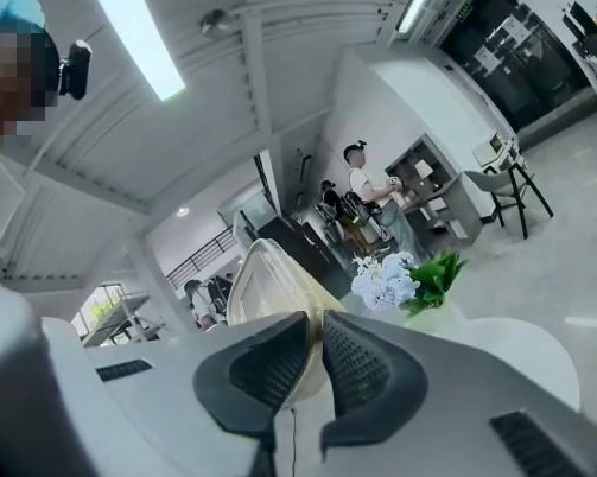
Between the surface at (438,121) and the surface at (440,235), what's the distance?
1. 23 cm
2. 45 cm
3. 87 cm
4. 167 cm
4
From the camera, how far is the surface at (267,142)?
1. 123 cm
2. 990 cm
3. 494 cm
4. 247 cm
4
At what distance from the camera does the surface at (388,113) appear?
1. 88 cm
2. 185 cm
2
